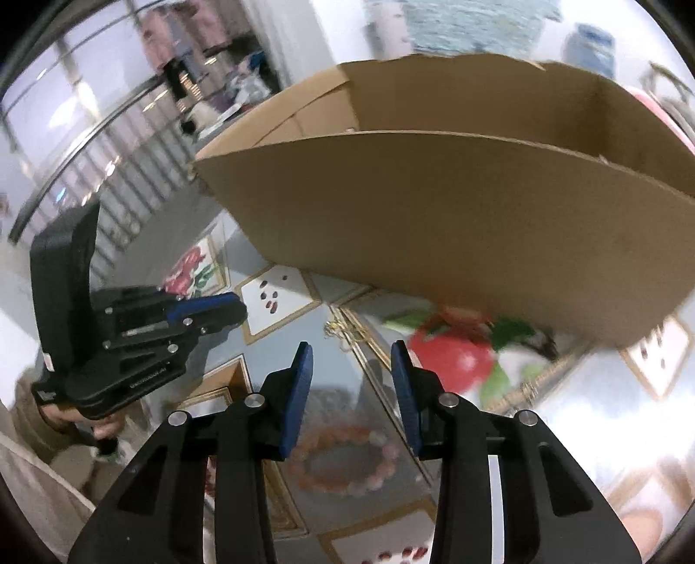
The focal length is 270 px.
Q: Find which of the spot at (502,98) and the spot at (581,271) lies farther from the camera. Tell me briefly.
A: The spot at (502,98) lies farther out.
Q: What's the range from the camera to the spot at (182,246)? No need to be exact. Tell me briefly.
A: The camera is 129 cm from the spot at (182,246).
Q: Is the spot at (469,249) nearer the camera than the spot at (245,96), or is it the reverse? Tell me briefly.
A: The spot at (469,249) is the nearer one.
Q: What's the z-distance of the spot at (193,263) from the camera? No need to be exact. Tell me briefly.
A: I'd say 28 cm.
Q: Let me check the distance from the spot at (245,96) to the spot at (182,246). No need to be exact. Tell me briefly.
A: About 95 cm apart.
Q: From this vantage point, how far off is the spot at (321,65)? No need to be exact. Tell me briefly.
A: Estimated at 127 cm.
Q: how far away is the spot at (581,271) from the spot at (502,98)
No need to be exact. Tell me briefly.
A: Approximately 22 cm.
